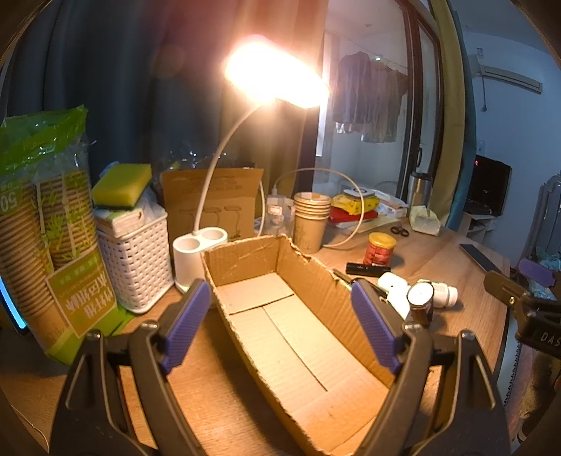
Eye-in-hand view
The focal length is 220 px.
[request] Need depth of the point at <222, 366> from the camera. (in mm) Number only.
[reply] 190
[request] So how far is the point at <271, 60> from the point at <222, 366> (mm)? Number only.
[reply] 301
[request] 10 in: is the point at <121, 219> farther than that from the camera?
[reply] nope
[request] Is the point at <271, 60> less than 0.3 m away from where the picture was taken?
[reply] yep
